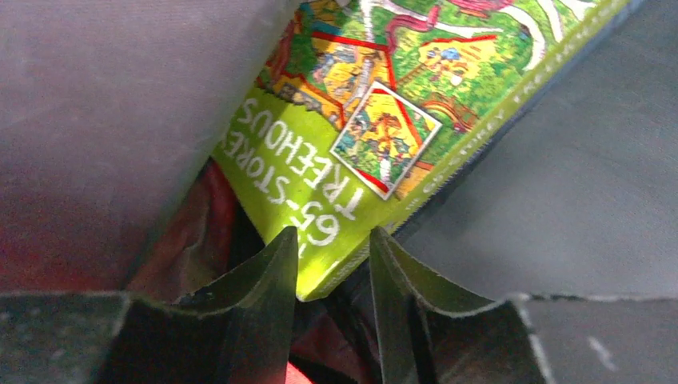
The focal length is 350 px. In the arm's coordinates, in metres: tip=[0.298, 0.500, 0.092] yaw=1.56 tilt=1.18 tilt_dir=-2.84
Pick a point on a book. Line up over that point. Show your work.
Book: at (396, 79)
Going straight down, the gripper lands at: (349, 233)
Offset right in the picture ≈ 0.027 m
Offset up in the picture ≈ 0.067 m
Picture right, in the arm's axes = (cos(yaw), sin(yaw)) = (cos(1.56), sin(1.56)) = (0.011, 1.000)
Picture up, in the arm's axes = (-sin(yaw), cos(yaw)) = (-1.000, 0.011)
Move = offset right × picture right + offset up × picture up = 0.027 × (0.011, 1.000) + 0.067 × (-1.000, 0.011) = (-0.067, 0.028) m
Goal = tip + move = (0.298, 0.500) + (-0.067, 0.028) = (0.231, 0.528) m
Distance to move = √((-0.067)² + 0.028²) = 0.073 m
Lined up before the move (within 0.02 m)? 0.073 ≥ 0.02, so no
